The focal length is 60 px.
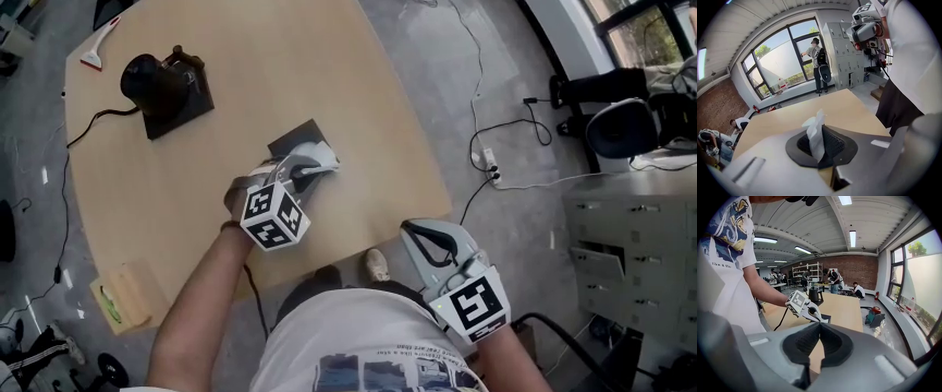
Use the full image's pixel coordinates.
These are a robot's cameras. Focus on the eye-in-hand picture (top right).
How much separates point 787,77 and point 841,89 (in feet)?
6.475

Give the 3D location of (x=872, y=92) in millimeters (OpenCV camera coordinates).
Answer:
(1364, -133, 1180)

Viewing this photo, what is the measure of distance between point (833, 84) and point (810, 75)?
0.937 metres

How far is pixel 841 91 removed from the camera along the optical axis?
0.360m

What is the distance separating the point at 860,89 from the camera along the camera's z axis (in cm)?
152.9

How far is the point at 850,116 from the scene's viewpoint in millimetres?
212

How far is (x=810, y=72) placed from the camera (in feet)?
6.619

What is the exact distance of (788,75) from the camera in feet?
6.317

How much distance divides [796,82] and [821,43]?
1660 millimetres

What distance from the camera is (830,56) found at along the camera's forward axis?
145.6cm

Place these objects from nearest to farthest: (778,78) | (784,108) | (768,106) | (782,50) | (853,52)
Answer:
1. (784,108)
2. (853,52)
3. (782,50)
4. (778,78)
5. (768,106)

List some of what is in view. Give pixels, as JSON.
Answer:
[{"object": "thin white paper tissue", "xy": [814, 134]}]

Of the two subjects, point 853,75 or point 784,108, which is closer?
point 784,108

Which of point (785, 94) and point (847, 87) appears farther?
point (785, 94)

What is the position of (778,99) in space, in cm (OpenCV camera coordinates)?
(-165.9, 8.7, 205.3)

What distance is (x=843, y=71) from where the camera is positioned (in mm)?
1388

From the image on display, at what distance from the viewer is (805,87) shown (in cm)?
198.1

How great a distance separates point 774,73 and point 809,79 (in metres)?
1.388
